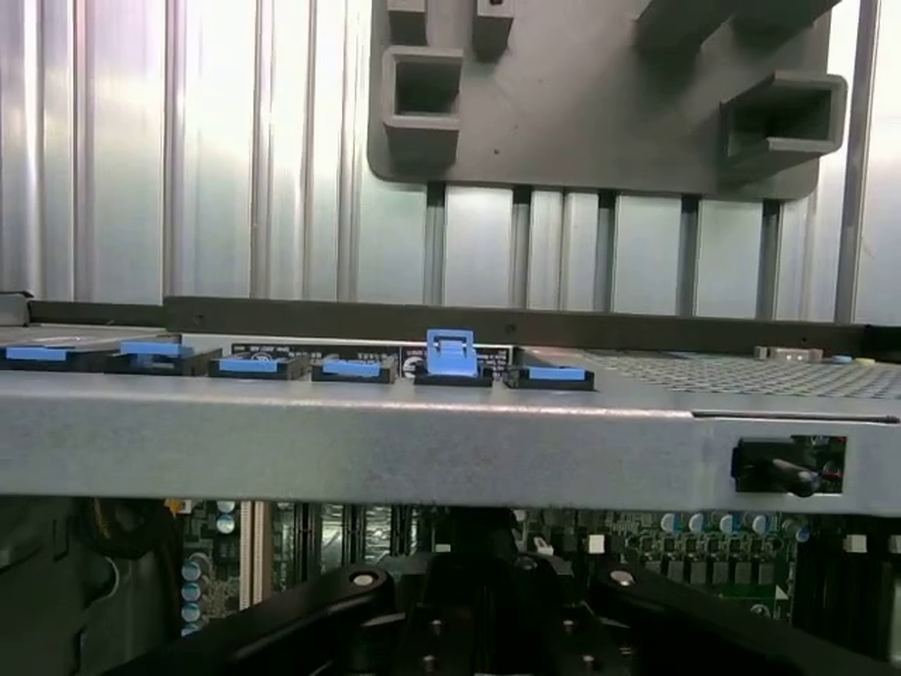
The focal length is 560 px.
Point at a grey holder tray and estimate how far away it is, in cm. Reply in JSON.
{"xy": [696, 97], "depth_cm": 25.0}
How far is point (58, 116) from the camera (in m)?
0.24
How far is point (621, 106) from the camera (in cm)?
24.8
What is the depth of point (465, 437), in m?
0.09
